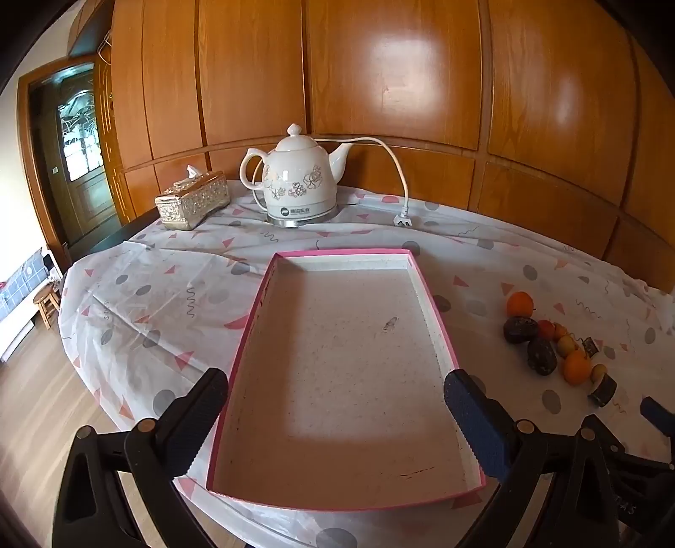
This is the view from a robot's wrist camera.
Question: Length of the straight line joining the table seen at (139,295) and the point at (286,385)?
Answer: Around 31.2 centimetres, point to point.

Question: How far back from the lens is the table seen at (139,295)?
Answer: Around 33.7 centimetres.

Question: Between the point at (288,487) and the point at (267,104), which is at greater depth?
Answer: The point at (267,104) is further away.

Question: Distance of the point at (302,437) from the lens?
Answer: 18.0 centimetres, roughly.

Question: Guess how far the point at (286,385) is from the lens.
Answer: Looks like 21.9 centimetres.

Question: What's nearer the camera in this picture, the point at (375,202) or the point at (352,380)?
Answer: I'd say the point at (352,380).

